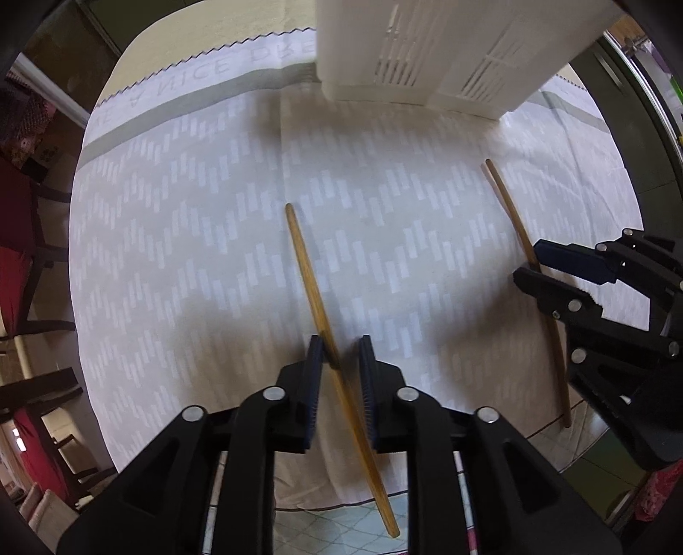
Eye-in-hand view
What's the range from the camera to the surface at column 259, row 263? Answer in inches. about 5.1 in
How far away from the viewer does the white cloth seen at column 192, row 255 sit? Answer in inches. about 5.0 in
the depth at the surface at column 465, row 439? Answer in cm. about 6.5 cm
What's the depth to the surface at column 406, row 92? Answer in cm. about 12.3 cm
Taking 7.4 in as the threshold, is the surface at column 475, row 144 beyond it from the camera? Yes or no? no
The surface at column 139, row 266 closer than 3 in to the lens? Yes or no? no
